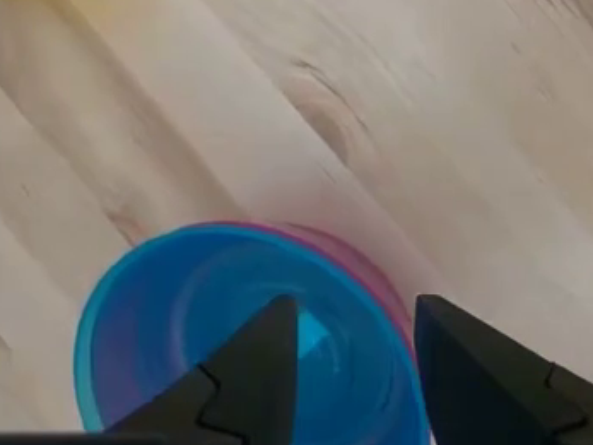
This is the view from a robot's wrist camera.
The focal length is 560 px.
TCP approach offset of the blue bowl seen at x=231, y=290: 9.2 centimetres
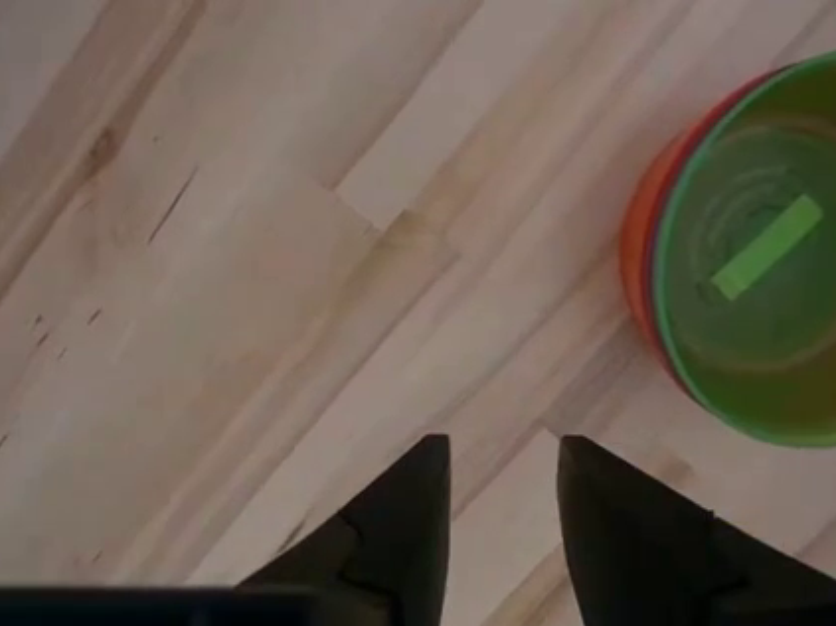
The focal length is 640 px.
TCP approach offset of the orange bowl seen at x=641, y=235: 10.3 centimetres
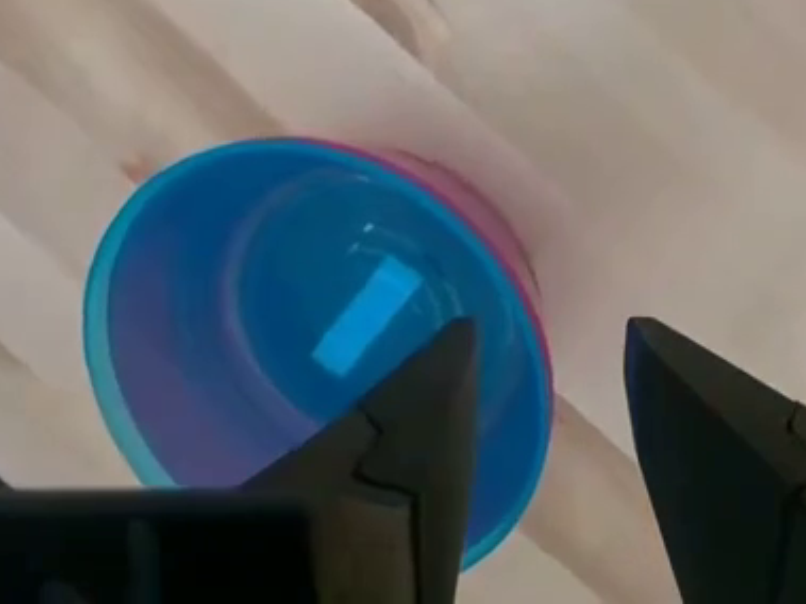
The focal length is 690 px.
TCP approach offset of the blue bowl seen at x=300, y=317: 8.8 centimetres
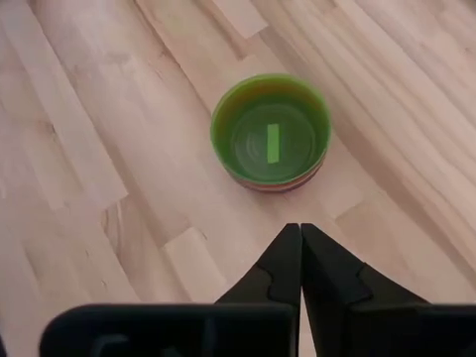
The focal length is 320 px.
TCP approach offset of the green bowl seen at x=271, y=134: 25.7 centimetres
